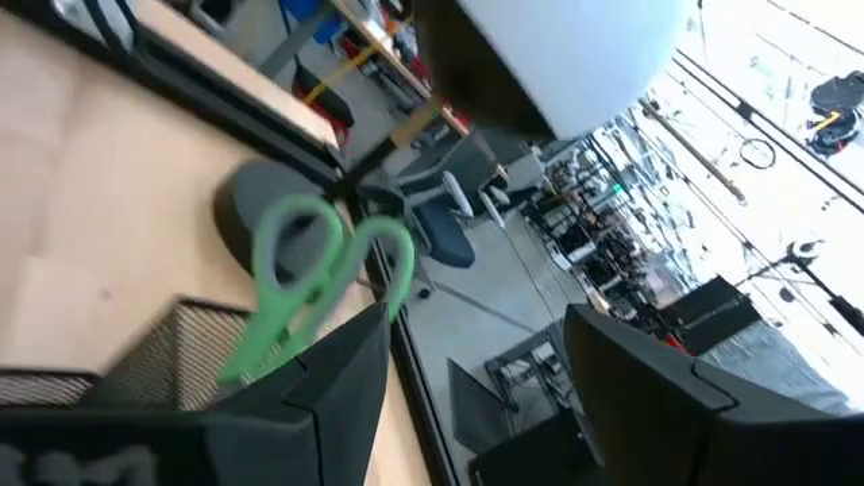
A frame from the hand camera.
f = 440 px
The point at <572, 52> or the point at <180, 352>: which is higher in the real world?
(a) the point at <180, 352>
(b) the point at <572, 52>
(b)
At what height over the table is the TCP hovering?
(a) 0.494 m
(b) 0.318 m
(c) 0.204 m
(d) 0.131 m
(c)
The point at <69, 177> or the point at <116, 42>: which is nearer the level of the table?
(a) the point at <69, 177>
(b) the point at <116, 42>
(a)
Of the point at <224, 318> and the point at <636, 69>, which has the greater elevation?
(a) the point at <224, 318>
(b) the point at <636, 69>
(b)
